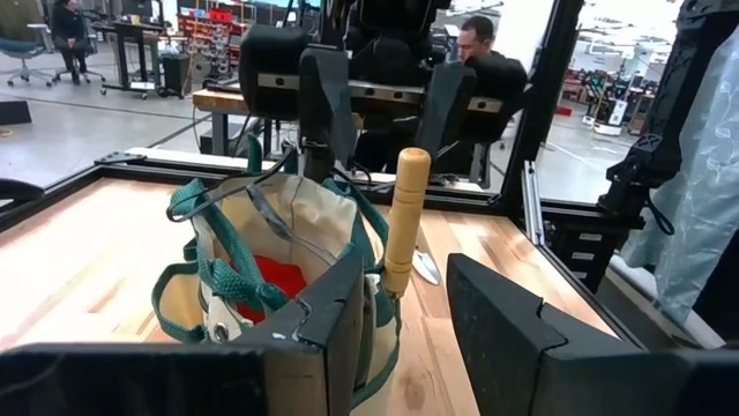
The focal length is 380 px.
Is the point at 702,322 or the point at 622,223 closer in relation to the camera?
the point at 622,223

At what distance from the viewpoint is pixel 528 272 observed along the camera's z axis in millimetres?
528

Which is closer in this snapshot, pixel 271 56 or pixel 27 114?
pixel 271 56

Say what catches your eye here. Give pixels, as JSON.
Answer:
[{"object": "red glove", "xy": [285, 275]}]

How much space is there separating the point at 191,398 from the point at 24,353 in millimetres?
16

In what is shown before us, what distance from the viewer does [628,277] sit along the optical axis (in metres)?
2.17

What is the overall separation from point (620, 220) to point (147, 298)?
0.81 m

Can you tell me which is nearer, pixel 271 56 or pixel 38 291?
pixel 271 56

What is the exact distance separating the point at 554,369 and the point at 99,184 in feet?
2.39

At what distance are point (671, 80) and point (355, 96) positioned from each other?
2.301ft

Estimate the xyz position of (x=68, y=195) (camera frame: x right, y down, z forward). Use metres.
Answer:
(-0.454, -0.022, 0.554)

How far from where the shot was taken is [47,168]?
2658 mm

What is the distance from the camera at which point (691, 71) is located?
0.64 meters

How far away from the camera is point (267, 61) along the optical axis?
9.34 inches

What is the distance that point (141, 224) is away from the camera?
1.680 feet

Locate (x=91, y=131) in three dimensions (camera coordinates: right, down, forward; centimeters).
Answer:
(-265.6, -75.6, 350.8)

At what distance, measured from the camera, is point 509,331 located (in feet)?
0.22

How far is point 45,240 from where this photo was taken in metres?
0.45
